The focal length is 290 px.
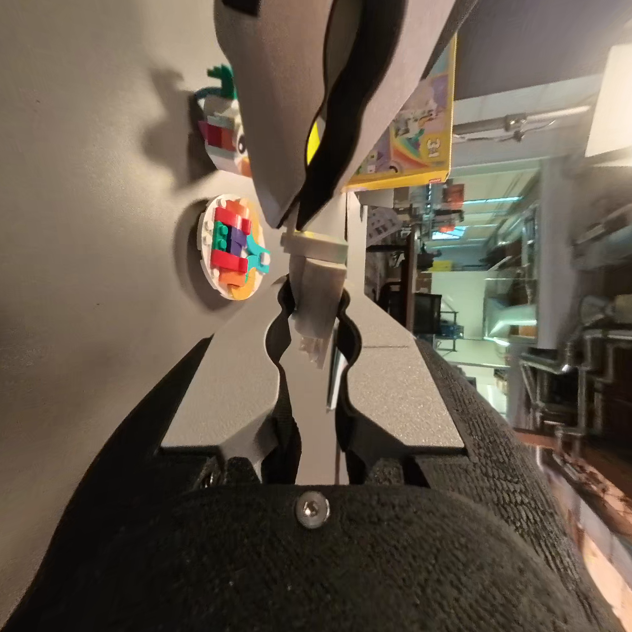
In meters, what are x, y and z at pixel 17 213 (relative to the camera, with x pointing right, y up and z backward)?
(-0.093, 0.032, -0.088)

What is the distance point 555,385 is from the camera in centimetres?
458.1

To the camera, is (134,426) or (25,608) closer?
(25,608)

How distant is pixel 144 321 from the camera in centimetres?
13.2

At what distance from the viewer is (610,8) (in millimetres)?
1308

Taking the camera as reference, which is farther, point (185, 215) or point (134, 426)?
point (185, 215)

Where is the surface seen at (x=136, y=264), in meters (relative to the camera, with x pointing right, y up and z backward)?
(-0.079, 0.023, -0.126)

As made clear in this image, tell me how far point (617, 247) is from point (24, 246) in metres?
4.65

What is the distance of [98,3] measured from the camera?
0.10m

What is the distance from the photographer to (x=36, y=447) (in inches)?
3.81

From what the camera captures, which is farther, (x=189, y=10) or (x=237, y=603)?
(x=189, y=10)

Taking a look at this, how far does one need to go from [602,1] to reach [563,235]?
146.21 inches

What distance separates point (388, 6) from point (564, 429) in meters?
5.36

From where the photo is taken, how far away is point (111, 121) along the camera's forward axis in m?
0.11

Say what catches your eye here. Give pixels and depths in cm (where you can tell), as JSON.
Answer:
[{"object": "white bird-head build", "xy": [224, 136], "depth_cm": 14.6}, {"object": "yellow note", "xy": [312, 143]}, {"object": "grey table", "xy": [82, 151], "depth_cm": 10.4}]

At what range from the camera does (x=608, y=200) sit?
153.56 inches

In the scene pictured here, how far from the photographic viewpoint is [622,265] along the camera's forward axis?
362.1cm

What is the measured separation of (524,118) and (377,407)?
801mm
